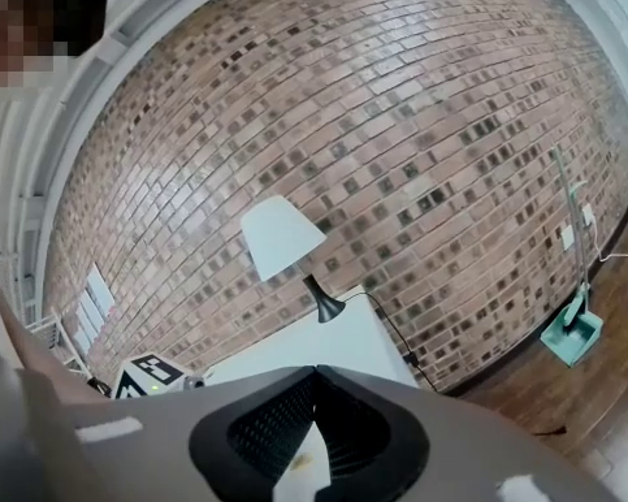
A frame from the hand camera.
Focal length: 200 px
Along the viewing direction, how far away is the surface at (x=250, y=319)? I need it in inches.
28 in from the camera.
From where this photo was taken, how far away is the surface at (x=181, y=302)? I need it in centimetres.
Estimated at 76 cm.
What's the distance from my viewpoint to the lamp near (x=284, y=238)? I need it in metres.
The camera is 0.45 m from the lamp near (x=284, y=238).
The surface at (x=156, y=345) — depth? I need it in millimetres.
Maybe 825 mm.
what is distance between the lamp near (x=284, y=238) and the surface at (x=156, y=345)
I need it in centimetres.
About 103 cm.
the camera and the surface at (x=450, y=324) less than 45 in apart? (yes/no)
yes
